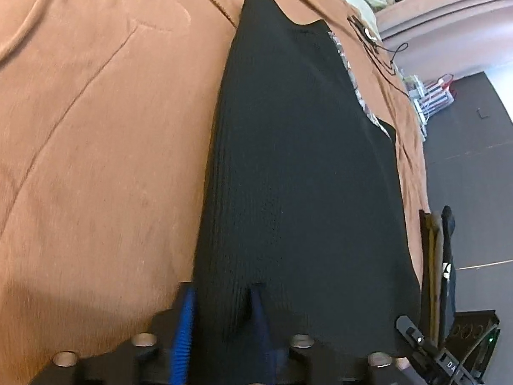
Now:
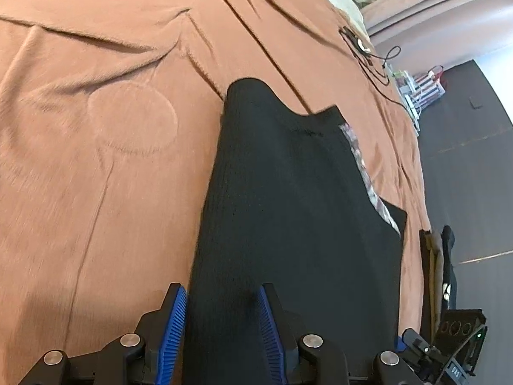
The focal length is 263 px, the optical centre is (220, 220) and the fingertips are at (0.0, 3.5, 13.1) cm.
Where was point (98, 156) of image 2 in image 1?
[126, 22]
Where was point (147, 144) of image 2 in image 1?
[164, 24]
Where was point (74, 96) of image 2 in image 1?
out of view
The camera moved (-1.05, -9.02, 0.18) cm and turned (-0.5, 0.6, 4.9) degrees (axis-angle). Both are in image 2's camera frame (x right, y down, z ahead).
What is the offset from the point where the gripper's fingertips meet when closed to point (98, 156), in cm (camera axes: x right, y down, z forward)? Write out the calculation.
Same point in image 1: (126, 22)
Lens distortion: too large to triangulate
Depth: about 12.1 cm
Right of the camera: about -6.2 cm
Down from the camera: about -3.3 cm
From the fingertips = (right, down, depth) - fingertips = (-6.2, -3.3, 12.1) - (0.0, 3.5, 13.1) = (-6.2, -6.8, -1.0) cm
Would the fingertips close on that exact spot? no
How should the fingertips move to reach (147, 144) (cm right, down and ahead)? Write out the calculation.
Same point in image 1: (164, 24)
Lens distortion: too large to triangulate
Depth: about 14.0 cm
Right of the camera: about -4.1 cm
Down from the camera: about -4.3 cm
From the fingertips = (right, down, depth) - fingertips = (-4.1, -4.3, 14.0) - (0.0, 3.5, 13.1) = (-4.1, -7.8, 0.9) cm
Would the fingertips close on that exact spot? no
